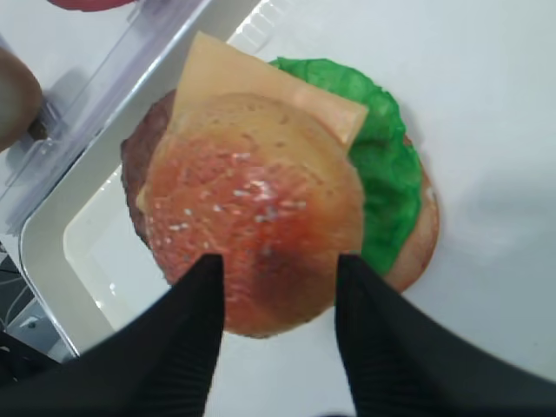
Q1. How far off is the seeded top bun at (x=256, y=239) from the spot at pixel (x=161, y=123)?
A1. 0.098 m

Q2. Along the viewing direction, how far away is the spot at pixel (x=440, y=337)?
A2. 0.076 m

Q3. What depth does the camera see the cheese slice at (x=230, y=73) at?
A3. 0.174 m

